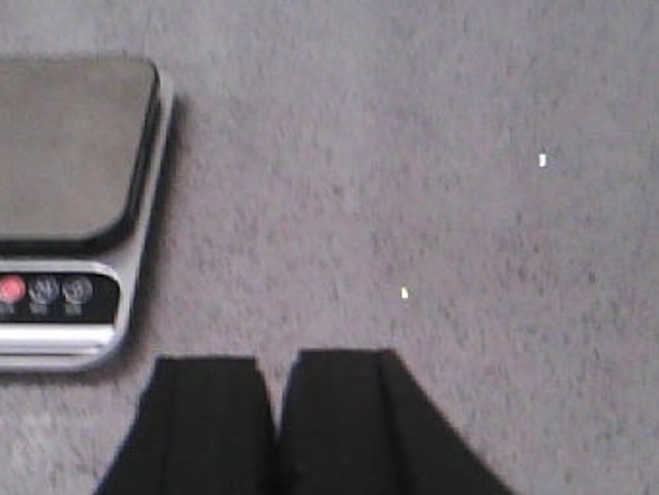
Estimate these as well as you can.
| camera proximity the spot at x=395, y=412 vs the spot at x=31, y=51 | The spot at x=395, y=412. |
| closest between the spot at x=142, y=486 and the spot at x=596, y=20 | The spot at x=142, y=486. |
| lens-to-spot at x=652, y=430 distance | 386 millimeters. |
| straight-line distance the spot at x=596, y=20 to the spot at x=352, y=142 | 191 millimeters. |
